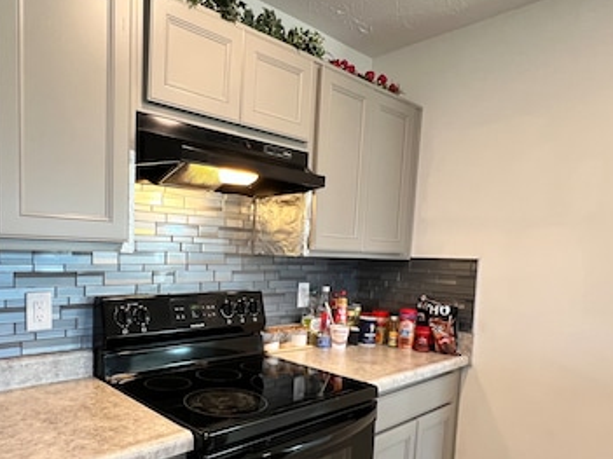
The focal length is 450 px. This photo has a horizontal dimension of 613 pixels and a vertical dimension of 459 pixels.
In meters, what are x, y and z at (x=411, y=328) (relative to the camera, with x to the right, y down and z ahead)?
(0.51, 0.53, 2.39)

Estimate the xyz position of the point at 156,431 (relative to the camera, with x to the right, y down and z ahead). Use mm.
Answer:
(-387, 521, 1035)

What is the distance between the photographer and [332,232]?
205 centimetres

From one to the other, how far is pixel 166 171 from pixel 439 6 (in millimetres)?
1509

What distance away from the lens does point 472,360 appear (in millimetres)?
2308

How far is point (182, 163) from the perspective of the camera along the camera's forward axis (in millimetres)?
1394

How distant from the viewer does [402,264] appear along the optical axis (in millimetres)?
2595

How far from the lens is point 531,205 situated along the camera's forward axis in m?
2.24

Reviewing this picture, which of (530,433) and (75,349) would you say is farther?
(530,433)

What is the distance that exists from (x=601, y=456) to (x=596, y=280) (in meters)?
0.71

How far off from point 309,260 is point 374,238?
37 centimetres

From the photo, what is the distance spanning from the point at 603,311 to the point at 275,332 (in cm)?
132

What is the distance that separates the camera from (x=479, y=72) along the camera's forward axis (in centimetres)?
246

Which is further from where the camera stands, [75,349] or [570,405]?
[570,405]

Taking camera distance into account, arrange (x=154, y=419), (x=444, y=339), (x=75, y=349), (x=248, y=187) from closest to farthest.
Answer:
(x=154, y=419)
(x=75, y=349)
(x=248, y=187)
(x=444, y=339)

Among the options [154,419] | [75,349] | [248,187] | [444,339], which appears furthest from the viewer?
[444,339]

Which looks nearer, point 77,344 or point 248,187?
point 77,344

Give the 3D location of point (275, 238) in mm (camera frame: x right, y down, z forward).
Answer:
(-161, 50, 2039)

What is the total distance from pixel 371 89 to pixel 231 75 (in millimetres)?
826

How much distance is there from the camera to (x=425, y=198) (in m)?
2.55

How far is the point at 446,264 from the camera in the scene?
2447mm

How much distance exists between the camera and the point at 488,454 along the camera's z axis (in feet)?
7.24

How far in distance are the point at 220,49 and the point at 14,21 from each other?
67 cm
